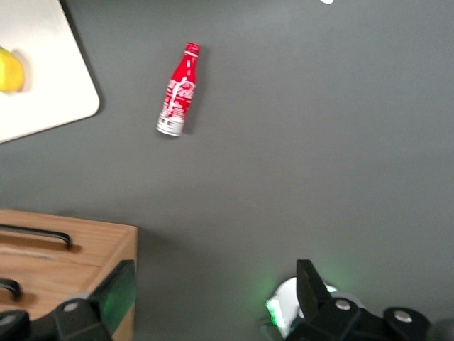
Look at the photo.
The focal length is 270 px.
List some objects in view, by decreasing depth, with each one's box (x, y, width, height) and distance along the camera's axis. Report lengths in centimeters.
white tray: [0, 0, 99, 143], 58.7 cm
red coca-cola bottle: [157, 43, 43, 93], 54.2 cm
wooden drawer cabinet: [0, 210, 137, 131], 49.3 cm

